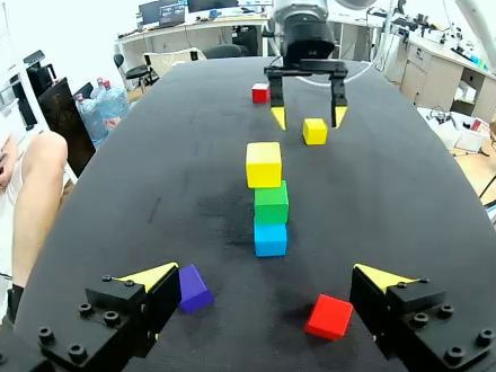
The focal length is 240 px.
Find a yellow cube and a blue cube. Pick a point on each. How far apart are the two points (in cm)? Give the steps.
Yellow cube: pixel (262, 153), depth ≈ 21.3 cm
Blue cube: pixel (269, 237), depth ≈ 21.7 cm
Gap in the image plane ≈ 7.7 cm
Depth gap = 21.7 - 21.3 = 0.4 cm
Distance = sqrt(gap in the image plane^2 + depth gap^2) = sqrt(7.7^2 + 0.4^2) = 7.7 cm
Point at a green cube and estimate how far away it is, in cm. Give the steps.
Pixel: (269, 201)
Edge pixels: (271, 188), (271, 223)
Size in the image = 223 - 188 = 35 px
Actual size ≈ 3.3 cm
Depth = focal length * actual size / size in the image = 240 * 3.3 / 35 = 22.6 cm
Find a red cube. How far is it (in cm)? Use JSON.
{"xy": [329, 317], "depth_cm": 16.3}
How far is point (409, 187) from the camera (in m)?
0.30
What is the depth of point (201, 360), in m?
0.16
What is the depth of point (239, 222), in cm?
26.8
